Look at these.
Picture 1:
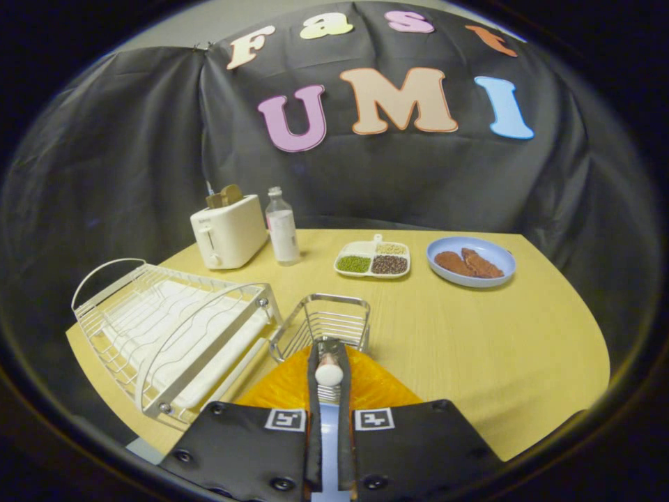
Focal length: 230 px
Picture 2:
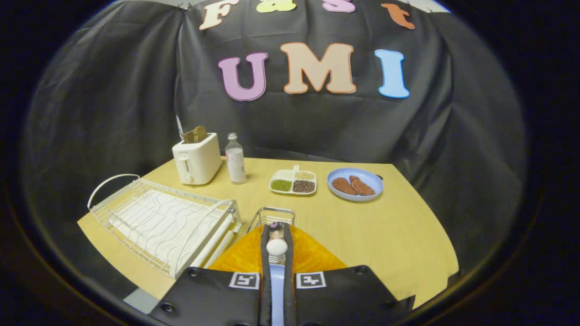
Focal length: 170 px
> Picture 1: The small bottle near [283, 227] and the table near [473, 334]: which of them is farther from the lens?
The small bottle
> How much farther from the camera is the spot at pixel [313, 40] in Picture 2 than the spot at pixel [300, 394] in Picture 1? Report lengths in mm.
569 mm
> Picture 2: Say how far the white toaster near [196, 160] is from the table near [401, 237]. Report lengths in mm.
679 mm
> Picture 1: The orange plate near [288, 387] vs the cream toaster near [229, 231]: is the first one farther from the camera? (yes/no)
No
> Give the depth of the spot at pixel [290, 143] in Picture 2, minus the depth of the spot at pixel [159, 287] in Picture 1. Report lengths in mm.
455 mm
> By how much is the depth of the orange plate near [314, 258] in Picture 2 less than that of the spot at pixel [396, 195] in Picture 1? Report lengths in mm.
659 mm
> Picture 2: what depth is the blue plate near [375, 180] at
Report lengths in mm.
553 mm
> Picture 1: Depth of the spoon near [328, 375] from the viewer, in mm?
96 mm
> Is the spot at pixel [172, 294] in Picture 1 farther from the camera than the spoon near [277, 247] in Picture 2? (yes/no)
Yes
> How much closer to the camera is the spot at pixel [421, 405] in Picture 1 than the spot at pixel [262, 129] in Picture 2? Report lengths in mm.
841 mm
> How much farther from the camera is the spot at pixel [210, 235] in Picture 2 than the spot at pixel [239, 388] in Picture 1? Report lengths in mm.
55 mm
